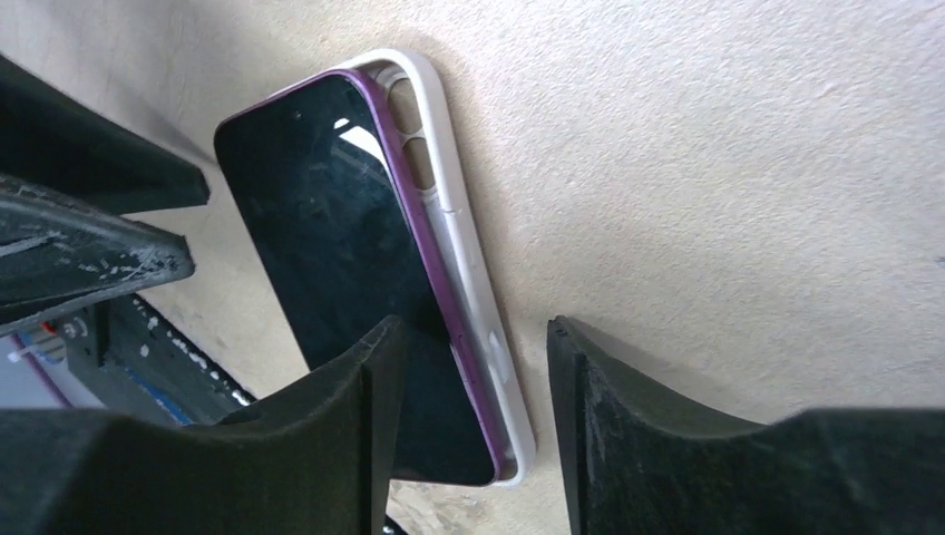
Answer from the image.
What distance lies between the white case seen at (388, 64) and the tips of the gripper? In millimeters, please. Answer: 80 mm
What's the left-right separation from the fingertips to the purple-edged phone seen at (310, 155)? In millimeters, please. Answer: left 51 mm
